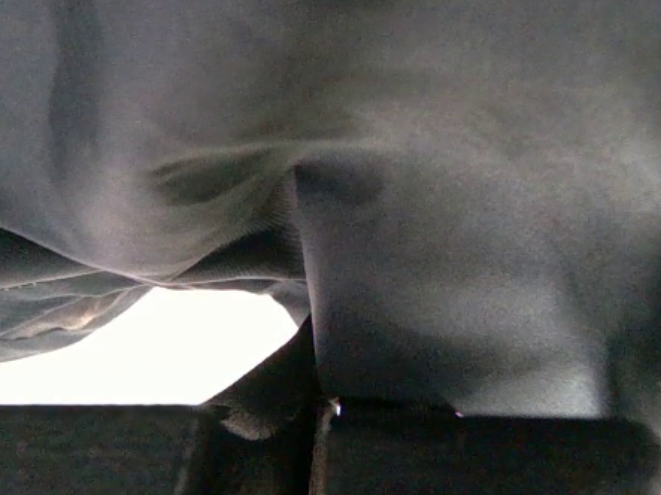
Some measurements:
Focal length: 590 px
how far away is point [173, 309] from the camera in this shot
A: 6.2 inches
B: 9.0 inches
B
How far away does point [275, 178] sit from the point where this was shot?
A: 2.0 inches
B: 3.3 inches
B
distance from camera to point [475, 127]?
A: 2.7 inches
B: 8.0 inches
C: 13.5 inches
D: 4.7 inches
A
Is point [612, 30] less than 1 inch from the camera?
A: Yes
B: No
B
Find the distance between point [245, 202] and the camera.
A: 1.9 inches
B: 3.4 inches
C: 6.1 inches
B
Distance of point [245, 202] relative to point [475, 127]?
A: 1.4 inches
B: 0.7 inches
A
